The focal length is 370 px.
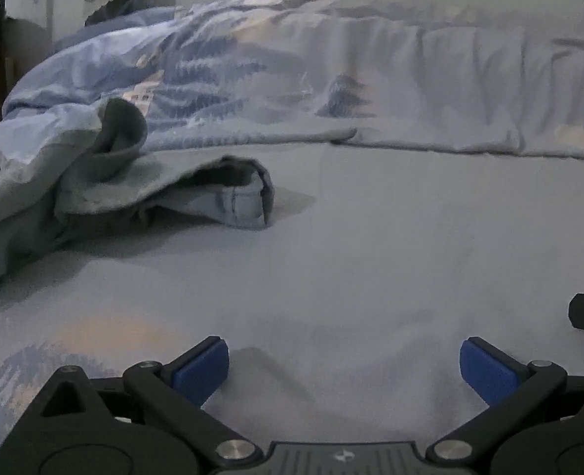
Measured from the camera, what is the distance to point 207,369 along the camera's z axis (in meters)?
0.12

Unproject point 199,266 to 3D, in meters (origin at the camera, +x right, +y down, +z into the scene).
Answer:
(-0.057, 0.017, 0.221)

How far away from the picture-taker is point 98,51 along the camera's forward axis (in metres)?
0.71

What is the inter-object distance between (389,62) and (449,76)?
0.12 metres

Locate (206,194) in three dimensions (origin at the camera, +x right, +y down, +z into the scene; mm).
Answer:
(-62, -31, 260)

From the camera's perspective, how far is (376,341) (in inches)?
6.44

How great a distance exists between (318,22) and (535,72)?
0.47 m

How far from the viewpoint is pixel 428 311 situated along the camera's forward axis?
18.0 cm

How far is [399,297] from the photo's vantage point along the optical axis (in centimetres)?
19.1

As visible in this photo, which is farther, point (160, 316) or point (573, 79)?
point (573, 79)

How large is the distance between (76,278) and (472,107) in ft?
2.09

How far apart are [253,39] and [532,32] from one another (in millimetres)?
688

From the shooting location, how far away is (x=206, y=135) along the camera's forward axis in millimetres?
445

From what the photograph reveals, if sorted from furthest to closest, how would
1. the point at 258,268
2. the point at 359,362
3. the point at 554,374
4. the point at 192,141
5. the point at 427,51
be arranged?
the point at 427,51, the point at 192,141, the point at 258,268, the point at 359,362, the point at 554,374

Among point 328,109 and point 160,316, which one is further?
point 328,109

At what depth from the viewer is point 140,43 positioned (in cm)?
69.1

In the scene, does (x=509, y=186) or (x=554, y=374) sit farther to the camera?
(x=509, y=186)

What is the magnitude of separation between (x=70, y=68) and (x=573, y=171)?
103.2 cm

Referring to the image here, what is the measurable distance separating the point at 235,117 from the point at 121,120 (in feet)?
0.75

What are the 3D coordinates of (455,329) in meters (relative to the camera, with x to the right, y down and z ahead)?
(0.081, 0.046, 0.167)

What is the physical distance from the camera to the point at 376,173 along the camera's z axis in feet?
1.16

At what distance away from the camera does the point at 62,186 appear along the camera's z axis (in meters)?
0.23

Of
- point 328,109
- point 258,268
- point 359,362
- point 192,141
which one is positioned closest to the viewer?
point 359,362
